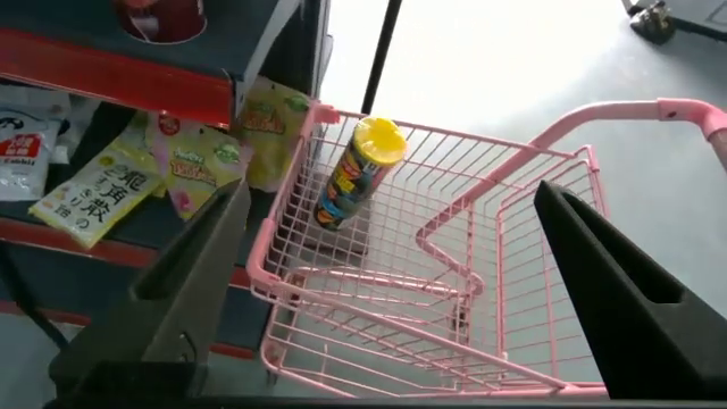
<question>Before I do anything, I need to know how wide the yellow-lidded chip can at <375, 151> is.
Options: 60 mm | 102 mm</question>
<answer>60 mm</answer>
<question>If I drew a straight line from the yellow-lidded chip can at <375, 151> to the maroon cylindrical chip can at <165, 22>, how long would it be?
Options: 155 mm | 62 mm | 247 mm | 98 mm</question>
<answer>247 mm</answer>
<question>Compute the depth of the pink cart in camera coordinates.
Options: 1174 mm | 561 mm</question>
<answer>1174 mm</answer>
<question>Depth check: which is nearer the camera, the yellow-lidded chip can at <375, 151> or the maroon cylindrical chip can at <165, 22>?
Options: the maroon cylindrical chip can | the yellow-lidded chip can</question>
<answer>the maroon cylindrical chip can</answer>
